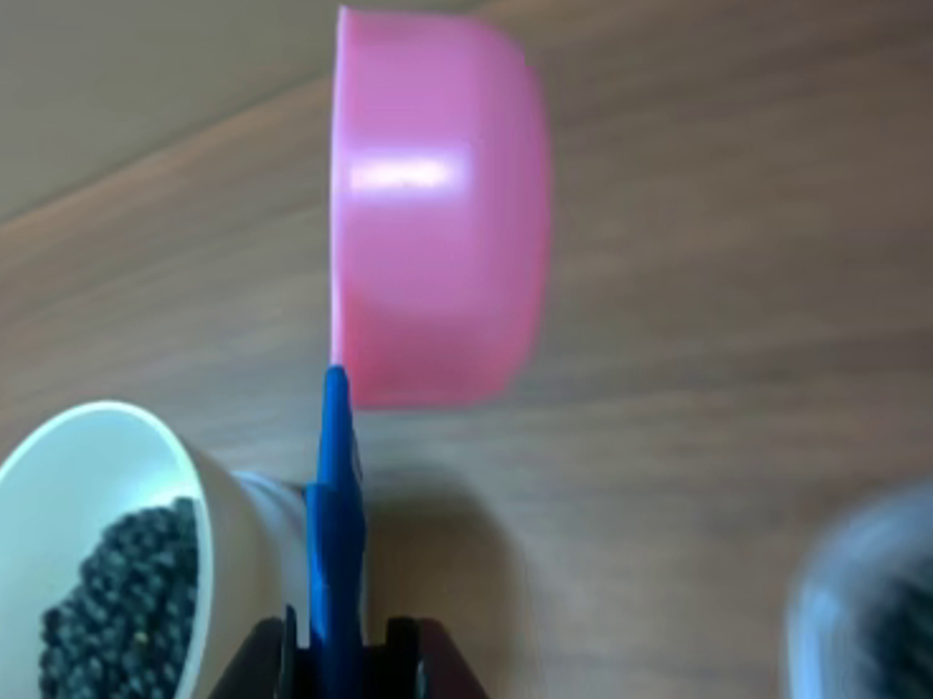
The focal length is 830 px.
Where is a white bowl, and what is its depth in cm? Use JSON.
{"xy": [100, 464], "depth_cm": 37.1}
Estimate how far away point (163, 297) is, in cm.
51.5
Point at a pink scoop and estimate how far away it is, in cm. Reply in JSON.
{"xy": [439, 183], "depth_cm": 12.7}
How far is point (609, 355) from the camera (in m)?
0.326
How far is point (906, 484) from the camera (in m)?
0.252
